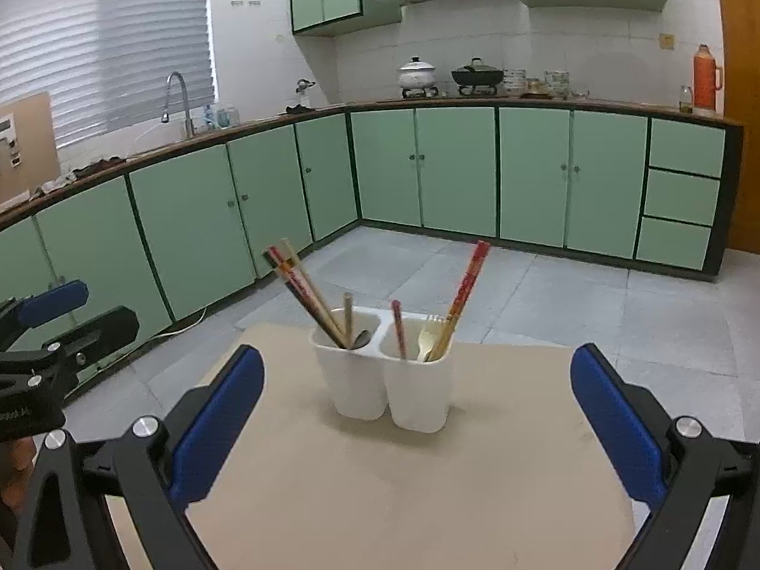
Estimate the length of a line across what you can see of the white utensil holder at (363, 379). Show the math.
Actual size ~ 14.6 cm
Opposite edges: (316, 352), (452, 381)
Size in the image = sqrt((452 - 316)**2 + (381 - 352)**2) = 139 px
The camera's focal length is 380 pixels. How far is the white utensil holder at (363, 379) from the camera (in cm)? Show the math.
Distance from the camera = focal length * actual size / size in the image = 380 * 14.6 / 139 = 39.9 cm
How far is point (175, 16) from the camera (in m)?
1.467
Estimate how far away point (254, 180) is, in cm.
161.5
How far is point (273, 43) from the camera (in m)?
2.089
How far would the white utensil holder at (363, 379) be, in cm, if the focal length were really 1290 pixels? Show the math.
Distance from the camera = focal length * actual size / size in the image = 1290 * 14.6 / 139 = 135.5 cm
